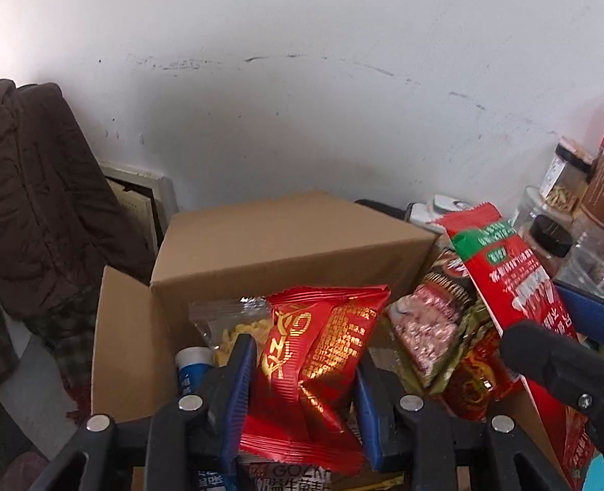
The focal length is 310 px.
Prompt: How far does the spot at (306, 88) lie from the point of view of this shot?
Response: 0.429m

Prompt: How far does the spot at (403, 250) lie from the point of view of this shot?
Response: 0.252m

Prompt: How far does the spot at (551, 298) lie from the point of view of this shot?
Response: 0.100m

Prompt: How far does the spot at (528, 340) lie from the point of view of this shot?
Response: 0.080m

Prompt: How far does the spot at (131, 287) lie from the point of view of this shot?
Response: 0.166m

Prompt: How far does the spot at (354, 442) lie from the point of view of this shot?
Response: 0.083m

